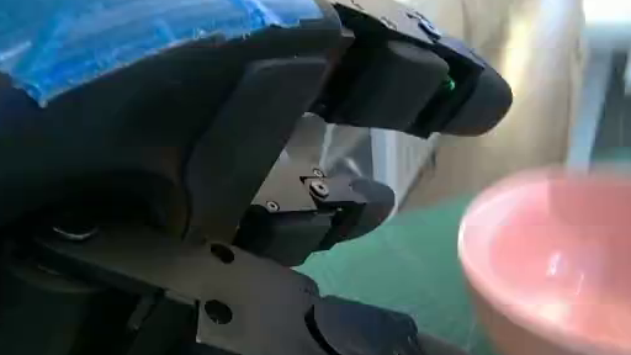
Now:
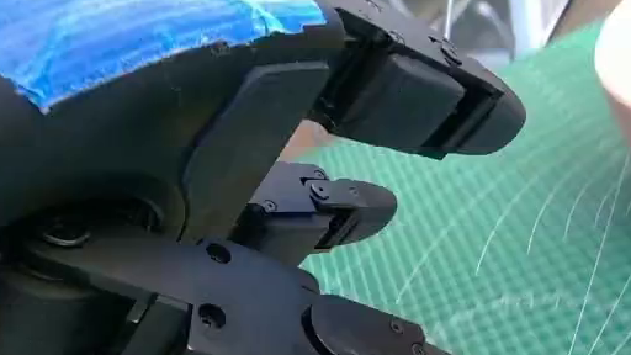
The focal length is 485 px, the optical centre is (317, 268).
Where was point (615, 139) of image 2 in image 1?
[462, 313]
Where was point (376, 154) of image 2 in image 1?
hidden
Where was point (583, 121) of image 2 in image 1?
[436, 291]
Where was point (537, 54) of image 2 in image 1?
[398, 223]
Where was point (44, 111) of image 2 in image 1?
on the gripper
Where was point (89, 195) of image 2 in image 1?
on the gripper
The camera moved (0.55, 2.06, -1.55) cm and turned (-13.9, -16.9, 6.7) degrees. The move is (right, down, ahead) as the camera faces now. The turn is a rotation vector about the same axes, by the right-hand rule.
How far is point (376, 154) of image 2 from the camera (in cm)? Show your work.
In image 1: hidden, so can't triangulate
Estimated depth: about 45.8 cm
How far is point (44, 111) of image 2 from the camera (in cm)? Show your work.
In image 1: it moves with the camera, so can't triangulate
Estimated depth: about 5.0 cm
